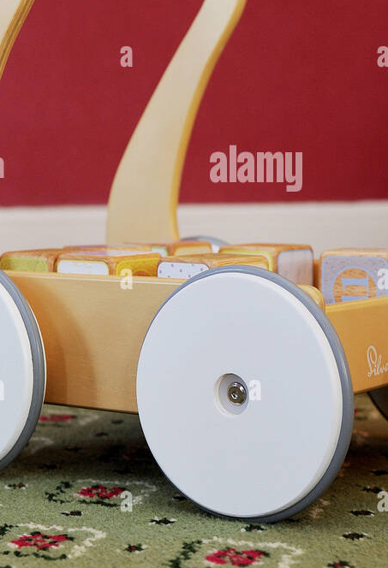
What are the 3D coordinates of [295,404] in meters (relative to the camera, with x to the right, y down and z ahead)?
(0.09, 0.10, 0.91)

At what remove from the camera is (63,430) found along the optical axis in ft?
4.53

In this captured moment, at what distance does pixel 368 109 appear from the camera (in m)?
2.89

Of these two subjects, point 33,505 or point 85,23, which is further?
point 85,23

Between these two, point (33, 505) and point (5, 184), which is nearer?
point (33, 505)

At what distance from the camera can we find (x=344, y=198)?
114 inches

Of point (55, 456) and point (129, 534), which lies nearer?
point (129, 534)

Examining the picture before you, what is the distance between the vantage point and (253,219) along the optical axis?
280 centimetres

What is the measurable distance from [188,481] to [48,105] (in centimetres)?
179

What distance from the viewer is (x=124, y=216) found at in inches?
55.8

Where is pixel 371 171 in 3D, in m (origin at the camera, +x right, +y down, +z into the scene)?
(0.49, -0.31, 2.92)

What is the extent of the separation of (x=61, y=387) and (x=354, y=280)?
1.08 ft

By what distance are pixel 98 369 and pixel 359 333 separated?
0.26 metres

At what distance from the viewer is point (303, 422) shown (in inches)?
35.8

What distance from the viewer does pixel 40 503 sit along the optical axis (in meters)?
1.06

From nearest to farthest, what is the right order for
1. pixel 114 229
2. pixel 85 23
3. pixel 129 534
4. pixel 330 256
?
pixel 129 534 → pixel 330 256 → pixel 114 229 → pixel 85 23

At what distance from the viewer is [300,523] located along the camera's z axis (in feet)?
3.19

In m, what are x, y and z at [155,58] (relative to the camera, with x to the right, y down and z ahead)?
(-0.10, -0.57, 2.70)

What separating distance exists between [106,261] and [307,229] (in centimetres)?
179

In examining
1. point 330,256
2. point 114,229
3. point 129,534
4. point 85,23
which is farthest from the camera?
point 85,23

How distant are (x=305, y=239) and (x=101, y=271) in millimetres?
1789

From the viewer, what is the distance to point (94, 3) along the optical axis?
2.63 metres

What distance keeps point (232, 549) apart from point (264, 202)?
198cm
